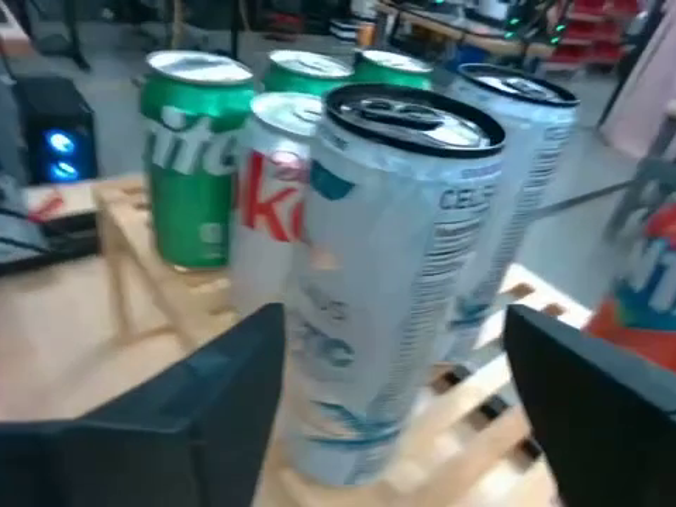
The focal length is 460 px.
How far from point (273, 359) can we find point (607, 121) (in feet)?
16.935

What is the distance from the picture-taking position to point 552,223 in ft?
8.866

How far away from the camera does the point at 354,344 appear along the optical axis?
0.509 ft

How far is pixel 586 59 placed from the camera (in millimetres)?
5869

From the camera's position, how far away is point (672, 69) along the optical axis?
3775 mm

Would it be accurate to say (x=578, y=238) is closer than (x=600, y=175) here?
Yes

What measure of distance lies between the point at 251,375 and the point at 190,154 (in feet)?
0.639

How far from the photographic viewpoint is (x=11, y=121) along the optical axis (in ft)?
4.454

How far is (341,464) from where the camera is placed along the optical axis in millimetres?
189

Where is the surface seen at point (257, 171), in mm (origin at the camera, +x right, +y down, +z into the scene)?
(-34, -35, 198)

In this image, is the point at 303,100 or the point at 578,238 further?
the point at 578,238

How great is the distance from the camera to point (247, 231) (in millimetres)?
212

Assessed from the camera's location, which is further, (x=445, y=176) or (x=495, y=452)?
(x=495, y=452)

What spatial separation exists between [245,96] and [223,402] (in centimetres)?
21.0

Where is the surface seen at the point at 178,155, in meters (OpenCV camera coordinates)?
(-0.086, -0.053, 0.250)

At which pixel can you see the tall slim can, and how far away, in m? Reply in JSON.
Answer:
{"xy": [387, 268], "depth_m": 0.135}

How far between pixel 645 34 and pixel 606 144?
100.3 cm

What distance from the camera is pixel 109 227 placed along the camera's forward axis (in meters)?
0.362
